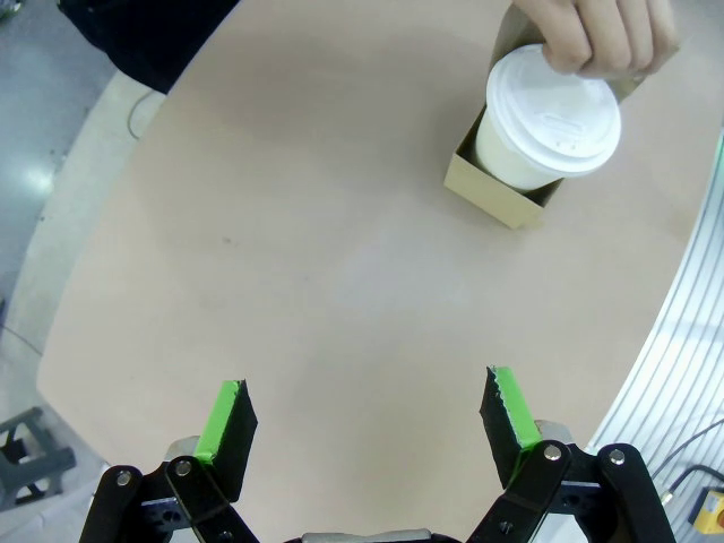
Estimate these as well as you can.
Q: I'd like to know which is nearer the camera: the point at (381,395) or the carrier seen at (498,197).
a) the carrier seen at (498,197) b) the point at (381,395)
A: a
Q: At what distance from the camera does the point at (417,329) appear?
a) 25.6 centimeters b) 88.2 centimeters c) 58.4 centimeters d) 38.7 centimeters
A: d
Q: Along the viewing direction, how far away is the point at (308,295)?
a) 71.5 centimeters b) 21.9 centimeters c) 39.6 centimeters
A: c
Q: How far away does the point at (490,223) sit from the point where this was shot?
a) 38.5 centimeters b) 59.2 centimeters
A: a
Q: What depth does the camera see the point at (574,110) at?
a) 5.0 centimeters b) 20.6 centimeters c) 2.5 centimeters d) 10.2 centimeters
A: b
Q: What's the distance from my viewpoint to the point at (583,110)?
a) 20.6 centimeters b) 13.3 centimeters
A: a
